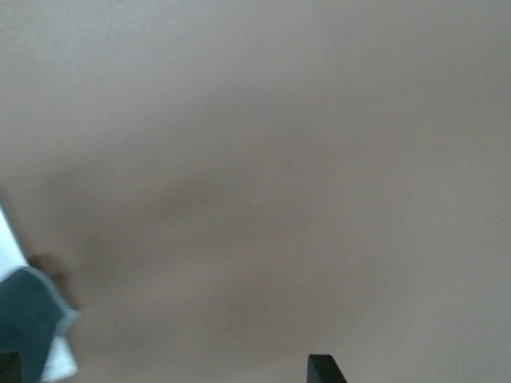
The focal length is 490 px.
In this image, is the grey cloth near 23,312 less than 0.16 m from the tips of the fingers? True or false?
false
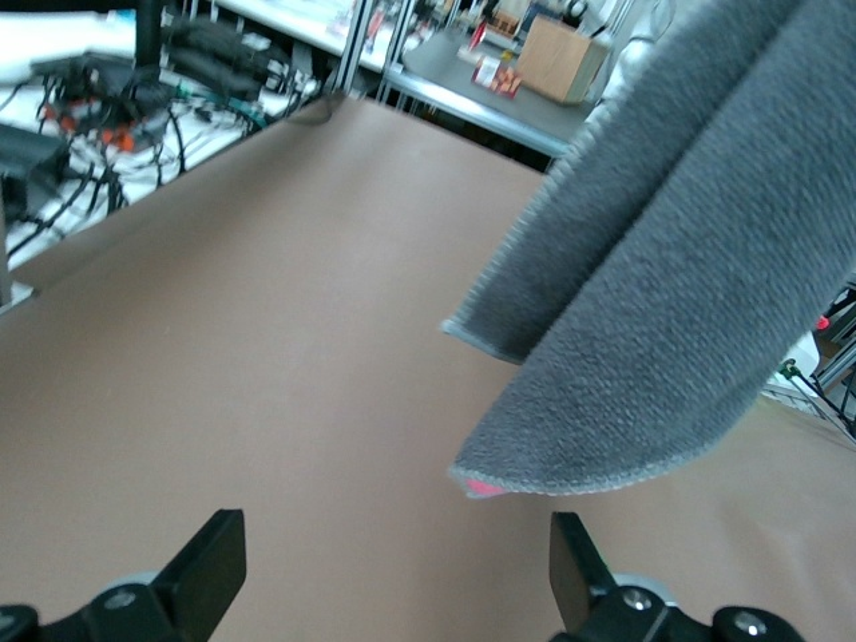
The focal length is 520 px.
In this image, is the grey cloth near 688,241 less than 0.3 m from the tips of the fingers? True or false?
true
